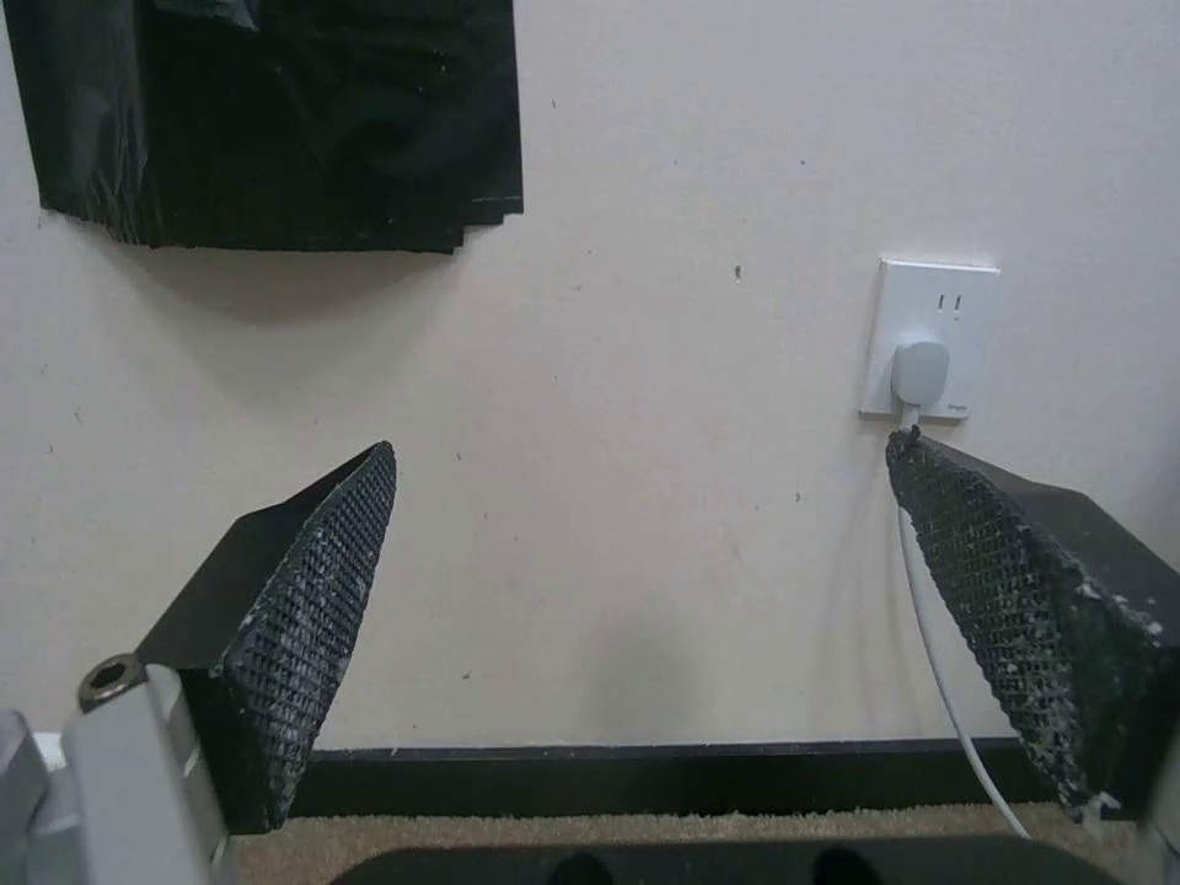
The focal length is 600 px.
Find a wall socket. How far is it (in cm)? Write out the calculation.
Pixel: (932, 331)
Edges: (874, 333), (986, 349)
Size in pixels = √((986 − 874)² + (349 − 333)²) = 113 px
Real size ≈ 8.7 cm
Distance from the camera = focal length × real size ÷ size in pixels = 600 × 8.7 ÷ 113 = 46.2 cm
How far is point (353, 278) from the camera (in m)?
0.419
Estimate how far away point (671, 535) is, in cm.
47.5
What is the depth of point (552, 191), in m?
0.403
